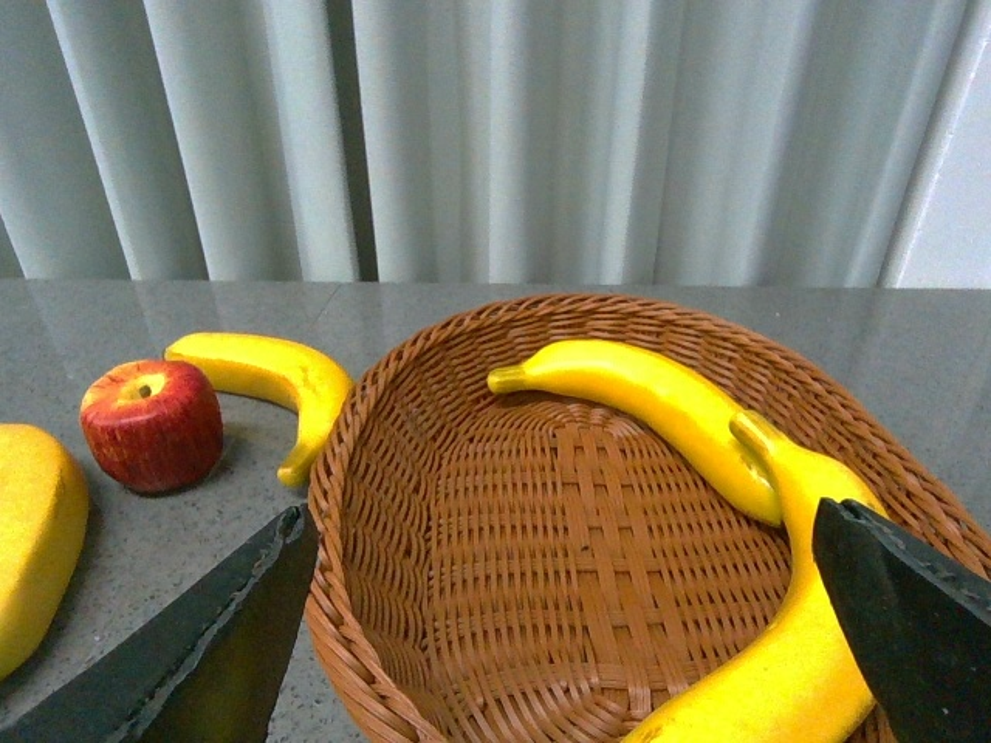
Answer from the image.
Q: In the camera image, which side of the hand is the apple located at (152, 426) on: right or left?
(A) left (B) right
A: A
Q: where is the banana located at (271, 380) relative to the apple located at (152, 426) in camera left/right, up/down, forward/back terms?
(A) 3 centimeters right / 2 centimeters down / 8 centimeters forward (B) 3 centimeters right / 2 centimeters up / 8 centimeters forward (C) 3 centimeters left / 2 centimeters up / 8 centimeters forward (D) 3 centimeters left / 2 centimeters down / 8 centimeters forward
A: B
